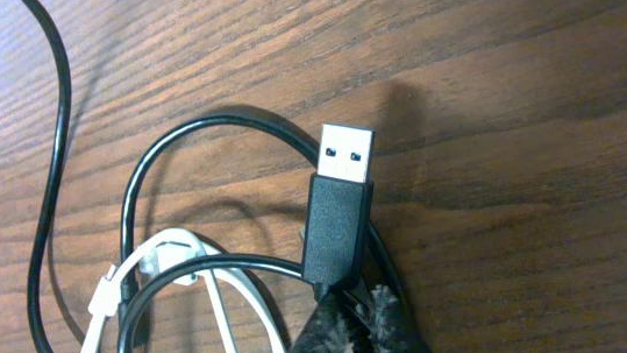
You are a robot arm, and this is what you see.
Does the USB plug at pixel (340, 202) stretch wider than 3.4 cm? -> No.
How long is the USB plug at pixel (340, 202) physically? Give it in centimetres. Just the number. -> 3.8
What is the depth value of the USB plug at pixel (340, 202)? Give it in centimetres. Just the number. -> 9.0
